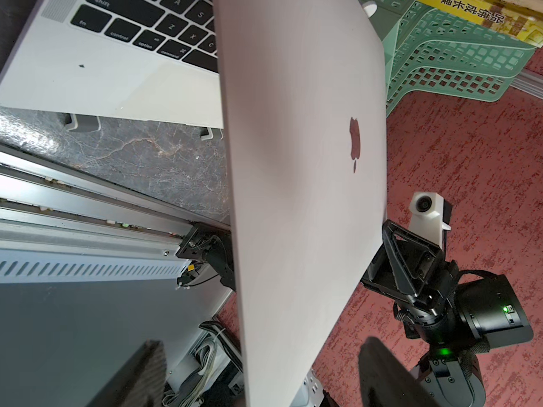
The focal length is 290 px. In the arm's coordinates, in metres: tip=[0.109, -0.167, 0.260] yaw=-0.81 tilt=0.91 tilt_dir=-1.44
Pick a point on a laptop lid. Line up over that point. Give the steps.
Laptop lid: at (302, 72)
Where the gripper would land: (17, 71)
Error right in the image ~ 0.091 m
Error up in the image ~ 0.026 m
Image right, in the arm's axes = (cos(yaw), sin(yaw)) = (cos(-0.81), sin(-0.81)) = (0.689, -0.724)
Image up, in the arm's axes = (-sin(yaw), cos(yaw)) = (0.724, 0.689)
Move = error right * image right + error up * image up = 0.091 * (0.689, -0.724) + 0.026 * (0.724, 0.689) = (0.082, -0.048) m
Goal = tip + move = (0.109, -0.167) + (0.082, -0.048) = (0.191, -0.215) m
Length of the move = sqrt(0.082**2 + (-0.048)**2) = 0.095 m
Lined up to begin with (within 0.02 m)? 0.095 >= 0.02, so no
